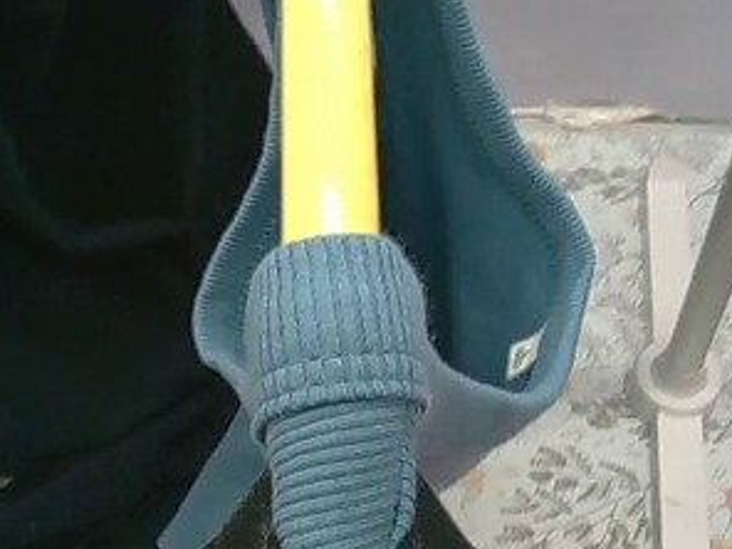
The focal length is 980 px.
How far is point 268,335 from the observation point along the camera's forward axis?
0.109 meters

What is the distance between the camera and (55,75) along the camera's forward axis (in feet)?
1.555

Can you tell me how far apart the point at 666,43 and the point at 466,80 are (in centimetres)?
65.9

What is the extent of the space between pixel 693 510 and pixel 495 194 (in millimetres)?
474

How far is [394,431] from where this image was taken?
0.106m

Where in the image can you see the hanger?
(327, 55)

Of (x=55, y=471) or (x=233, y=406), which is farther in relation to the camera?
(x=233, y=406)

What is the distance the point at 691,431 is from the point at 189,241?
338mm

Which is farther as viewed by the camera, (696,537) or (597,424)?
(597,424)

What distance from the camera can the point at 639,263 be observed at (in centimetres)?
72.0

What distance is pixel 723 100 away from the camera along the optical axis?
0.812m

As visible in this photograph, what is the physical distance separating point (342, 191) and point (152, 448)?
0.494m

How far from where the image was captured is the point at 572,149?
30.94 inches

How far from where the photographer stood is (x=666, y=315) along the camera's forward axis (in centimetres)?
67.3

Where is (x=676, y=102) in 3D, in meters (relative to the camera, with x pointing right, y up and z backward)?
(0.256, 0.140, -0.819)

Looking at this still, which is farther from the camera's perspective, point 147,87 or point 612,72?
point 612,72

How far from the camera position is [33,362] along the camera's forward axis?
0.522 m

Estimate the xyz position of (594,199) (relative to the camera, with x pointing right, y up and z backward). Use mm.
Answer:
(175, 57, -757)
